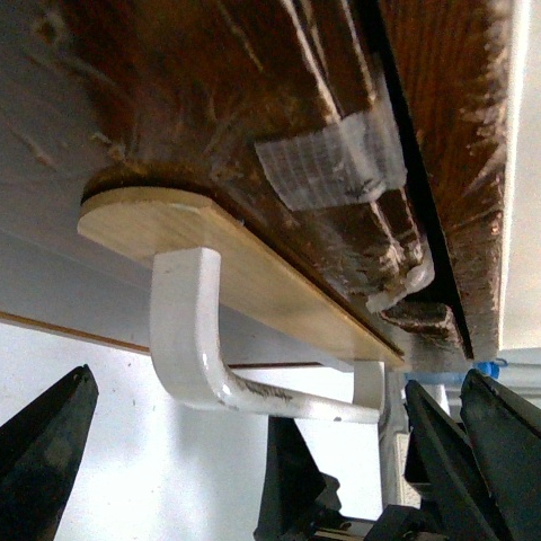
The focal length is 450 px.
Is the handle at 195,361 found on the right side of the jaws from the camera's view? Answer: no
